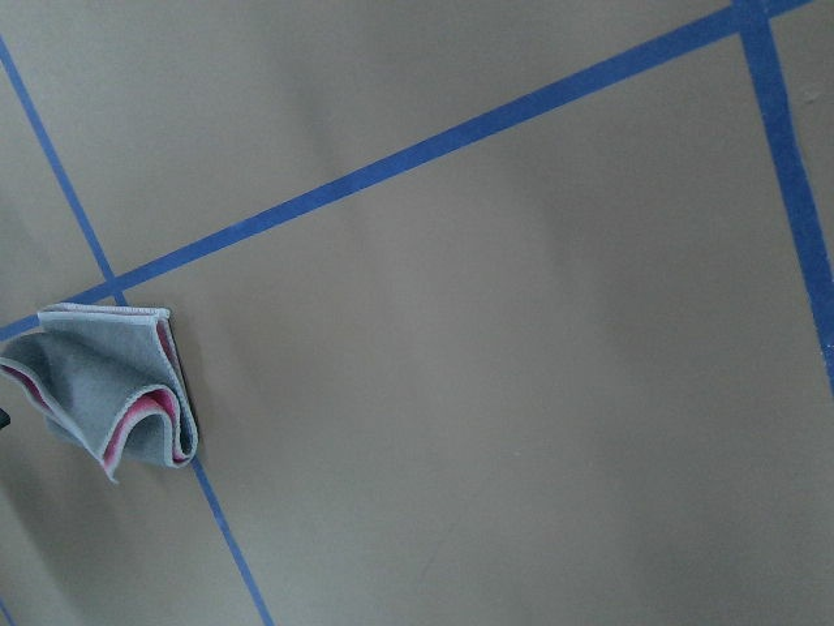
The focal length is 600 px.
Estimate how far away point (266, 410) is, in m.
0.387
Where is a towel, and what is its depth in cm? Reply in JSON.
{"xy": [99, 372], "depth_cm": 40.5}
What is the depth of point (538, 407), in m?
0.307
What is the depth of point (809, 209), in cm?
23.3
